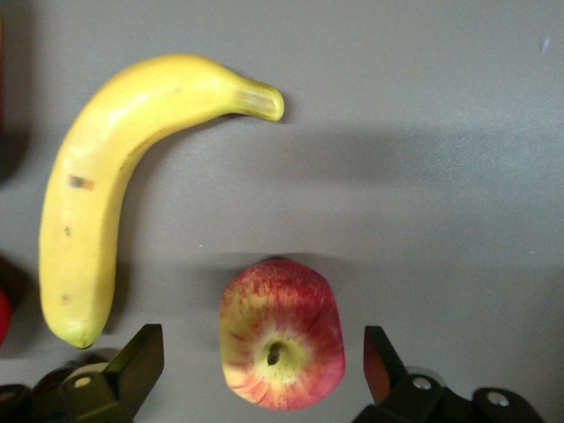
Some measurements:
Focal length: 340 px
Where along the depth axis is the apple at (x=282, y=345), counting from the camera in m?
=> 0.160
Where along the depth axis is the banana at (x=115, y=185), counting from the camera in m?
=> 0.177
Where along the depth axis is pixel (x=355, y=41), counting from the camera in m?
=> 0.191
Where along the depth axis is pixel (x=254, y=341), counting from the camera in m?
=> 0.157
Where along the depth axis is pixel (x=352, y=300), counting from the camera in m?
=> 0.220
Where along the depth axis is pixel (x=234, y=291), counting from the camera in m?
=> 0.176
